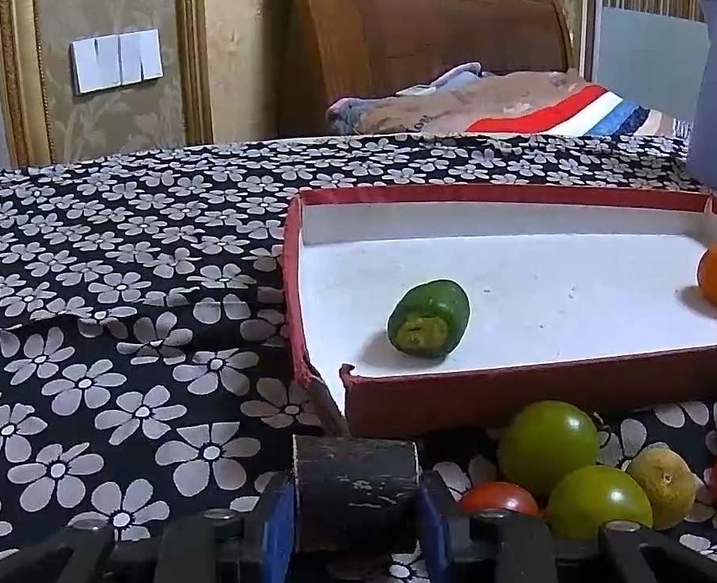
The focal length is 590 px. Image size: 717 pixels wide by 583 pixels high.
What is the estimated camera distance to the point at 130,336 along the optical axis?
0.278 m

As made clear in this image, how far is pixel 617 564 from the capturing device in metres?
0.077

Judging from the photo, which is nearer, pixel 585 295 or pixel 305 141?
pixel 585 295

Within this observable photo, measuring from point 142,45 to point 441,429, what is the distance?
962 millimetres

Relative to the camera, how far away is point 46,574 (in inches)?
2.93

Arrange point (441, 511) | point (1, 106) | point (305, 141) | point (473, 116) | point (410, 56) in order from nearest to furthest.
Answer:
point (441, 511) → point (305, 141) → point (1, 106) → point (473, 116) → point (410, 56)

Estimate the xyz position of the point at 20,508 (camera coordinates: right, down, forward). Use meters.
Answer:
(-0.122, 0.075, 0.179)

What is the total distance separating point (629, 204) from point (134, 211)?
375 mm

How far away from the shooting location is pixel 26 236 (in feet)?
1.351

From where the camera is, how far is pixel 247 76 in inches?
47.41

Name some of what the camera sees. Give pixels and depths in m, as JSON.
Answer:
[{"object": "red tray", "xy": [601, 382], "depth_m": 0.203}]

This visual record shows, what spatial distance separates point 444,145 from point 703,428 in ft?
1.523

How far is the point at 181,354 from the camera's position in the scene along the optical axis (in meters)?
0.266

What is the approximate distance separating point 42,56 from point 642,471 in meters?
0.950

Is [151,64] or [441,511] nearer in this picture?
[441,511]

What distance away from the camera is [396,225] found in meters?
0.369

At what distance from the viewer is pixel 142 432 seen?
0.708ft

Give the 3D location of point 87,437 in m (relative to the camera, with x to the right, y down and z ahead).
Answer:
(-0.108, 0.056, 0.214)
